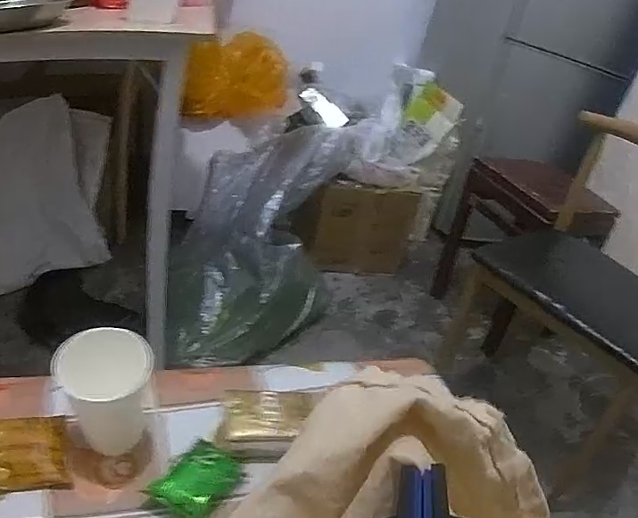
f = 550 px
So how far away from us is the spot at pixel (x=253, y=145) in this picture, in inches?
Looks like 63.2 inches.
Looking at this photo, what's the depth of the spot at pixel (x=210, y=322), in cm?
Estimated at 120.3 centimeters.
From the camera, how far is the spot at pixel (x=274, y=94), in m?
It's 1.710 meters away.
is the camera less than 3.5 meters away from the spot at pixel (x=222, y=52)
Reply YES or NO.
YES.
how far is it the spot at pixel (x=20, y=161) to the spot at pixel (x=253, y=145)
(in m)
roughly 0.678 meters
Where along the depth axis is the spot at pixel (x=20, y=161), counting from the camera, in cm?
Roughly 123.2 centimeters.
